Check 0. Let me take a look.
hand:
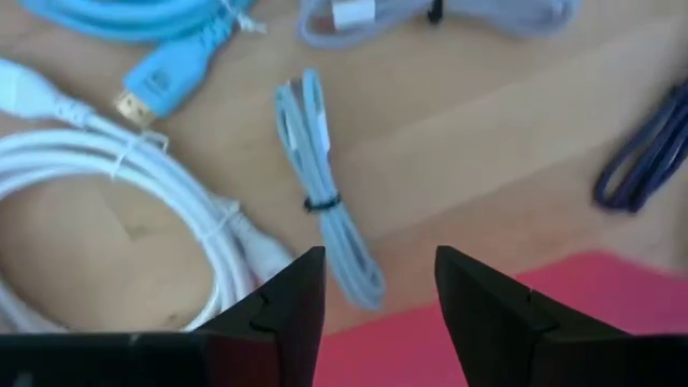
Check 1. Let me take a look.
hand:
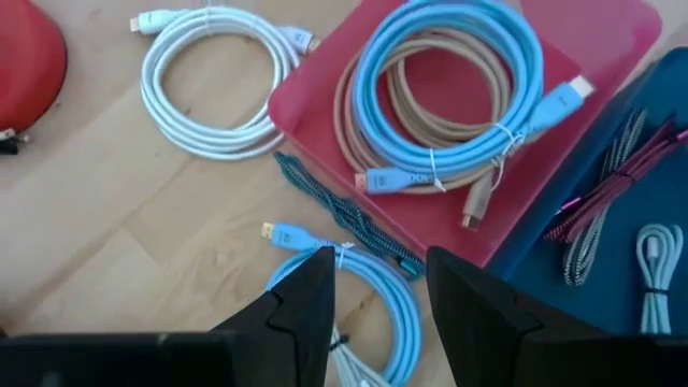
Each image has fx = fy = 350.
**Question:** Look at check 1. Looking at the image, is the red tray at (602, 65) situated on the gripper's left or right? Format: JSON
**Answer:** {"result": "right"}

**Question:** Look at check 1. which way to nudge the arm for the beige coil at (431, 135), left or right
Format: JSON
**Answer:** {"result": "right"}

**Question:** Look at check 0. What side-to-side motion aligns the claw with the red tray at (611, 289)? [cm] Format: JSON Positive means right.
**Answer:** {"right_cm": 13.0}

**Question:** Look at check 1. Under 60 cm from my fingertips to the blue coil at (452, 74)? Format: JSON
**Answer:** {"result": true}

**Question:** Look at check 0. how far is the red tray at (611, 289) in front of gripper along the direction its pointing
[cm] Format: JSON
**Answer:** {"result_cm": 6.0}

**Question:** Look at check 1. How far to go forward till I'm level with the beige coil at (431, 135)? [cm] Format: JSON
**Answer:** {"result_cm": 20.4}

